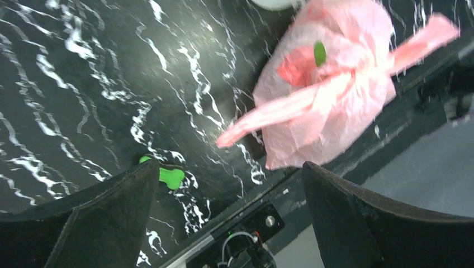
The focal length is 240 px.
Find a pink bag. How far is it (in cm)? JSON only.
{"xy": [320, 103], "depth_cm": 28.5}
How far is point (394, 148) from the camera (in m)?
0.535
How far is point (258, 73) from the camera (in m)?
0.426
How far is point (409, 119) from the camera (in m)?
0.534
